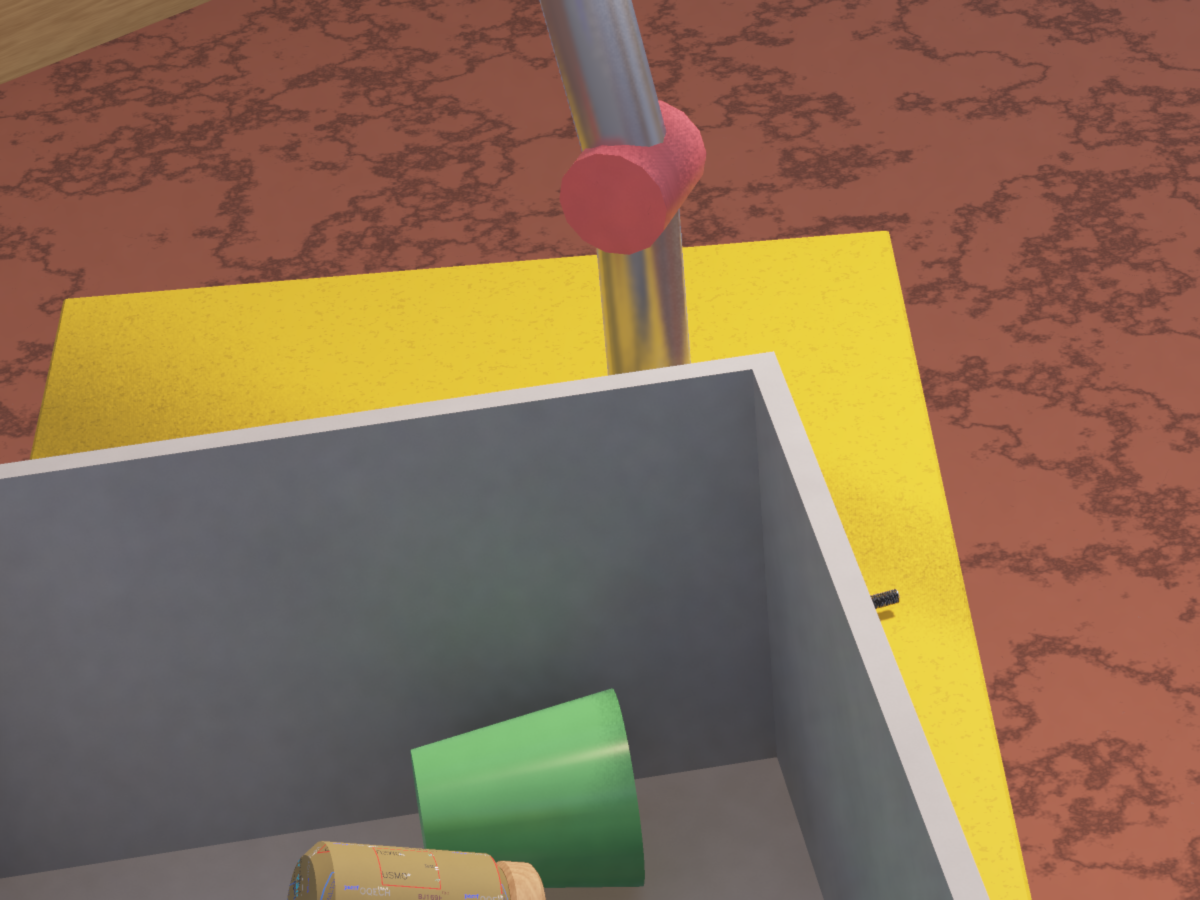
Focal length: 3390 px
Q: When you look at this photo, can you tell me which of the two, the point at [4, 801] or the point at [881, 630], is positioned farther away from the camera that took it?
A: point at [4, 801]
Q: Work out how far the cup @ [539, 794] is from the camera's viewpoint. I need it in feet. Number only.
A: 4.9
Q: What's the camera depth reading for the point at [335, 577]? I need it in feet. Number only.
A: 5.0
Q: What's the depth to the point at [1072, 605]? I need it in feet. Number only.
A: 9.7
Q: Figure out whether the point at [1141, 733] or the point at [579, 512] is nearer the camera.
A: point at [579, 512]
